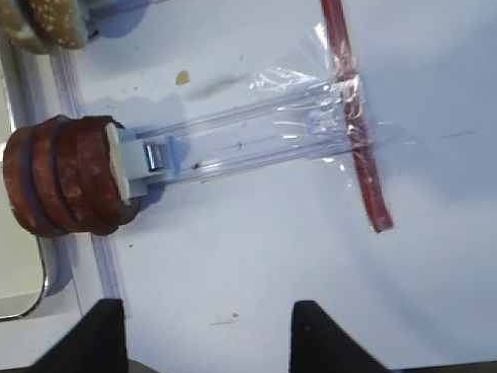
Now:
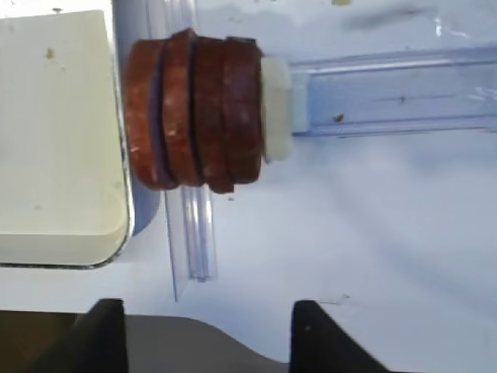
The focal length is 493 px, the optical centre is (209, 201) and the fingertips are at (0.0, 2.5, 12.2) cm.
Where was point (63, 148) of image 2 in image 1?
out of view
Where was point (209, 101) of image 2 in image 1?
[67, 163]
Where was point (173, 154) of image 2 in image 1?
[48, 206]
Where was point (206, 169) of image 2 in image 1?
[78, 214]
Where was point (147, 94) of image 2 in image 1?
[17, 162]
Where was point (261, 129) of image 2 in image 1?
[113, 178]
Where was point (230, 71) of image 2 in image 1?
[81, 138]
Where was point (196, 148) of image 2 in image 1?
[64, 199]
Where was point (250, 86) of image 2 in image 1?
[98, 147]
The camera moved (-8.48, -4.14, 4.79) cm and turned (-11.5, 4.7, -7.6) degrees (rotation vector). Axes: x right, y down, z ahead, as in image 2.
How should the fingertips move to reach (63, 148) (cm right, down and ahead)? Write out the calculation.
Match in image 1: out of view, so can't triangulate
Depth ≈ 26.6 cm
Right of the camera = (x - centre x) * depth / focal length = (63 - 209) * 26.6 / 493 = -7.9 cm
Down from the camera = (y - centre y) * depth / focal length = (148 - 201) * 26.6 / 493 = -2.9 cm
Offset = (right, down, depth) - fingertips = (-7.9, -2.9, 26.6) - (0.0, 2.5, 12.2) = (-7.9, -5.4, 14.4) cm
Between the fingers? no
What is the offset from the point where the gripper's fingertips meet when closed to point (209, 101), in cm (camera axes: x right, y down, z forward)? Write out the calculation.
Match in image 1: (67, 163)
Lens distortion: small
Without the rotation = (67, 163) rotated by (11.5, -4.7, 7.6) degrees = (29, 35)
Parallax in x = 29 - 209 = -180 px
Pixels from centre = 29 - 209 = -180 px
Depth = (focal length * move right - pixels from centre * move ahead) / parallax = (493 * (-8.48) - (-180) * 4.79) / (-180) = (-4180.64 - (-862.2)) / (-180) = -3318.44 / (-180) = 18.4 cm
Right of the camera = (x - centre x) * depth / focal length = (209 - 209) * 18.4 / 493 = 0.0 cm
Down from the camera = (y - centre y) * depth / focal length = (101 - 201) * 18.4 / 493 = -3.7 cm
Offset = (right, down, depth) - fingertips = (0.0, -3.7, 18.4) - (0.0, 2.5, 12.2) = (0.0, -6.2, 6.2) cm
Between the fingers? no
